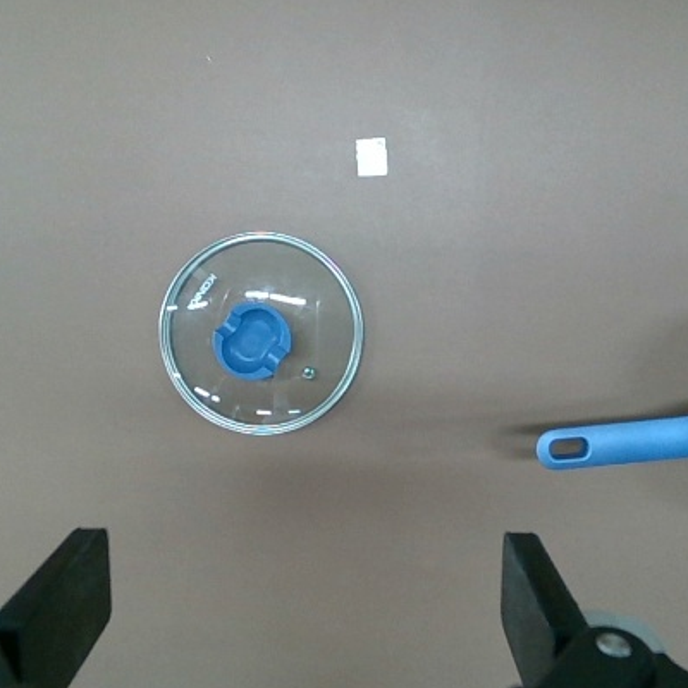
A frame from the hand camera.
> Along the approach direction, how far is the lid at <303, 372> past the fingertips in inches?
15.7in
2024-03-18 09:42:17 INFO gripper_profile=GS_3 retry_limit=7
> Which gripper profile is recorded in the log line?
The recorded gripper profile is GS_3.
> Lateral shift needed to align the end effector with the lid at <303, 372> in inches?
Left by 1.2in
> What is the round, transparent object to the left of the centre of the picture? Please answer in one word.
Lid
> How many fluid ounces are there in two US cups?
16 US fluid ounces
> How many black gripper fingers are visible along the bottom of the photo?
Two black gripper fingers are visible.
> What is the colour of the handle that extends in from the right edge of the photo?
The handle is blue.
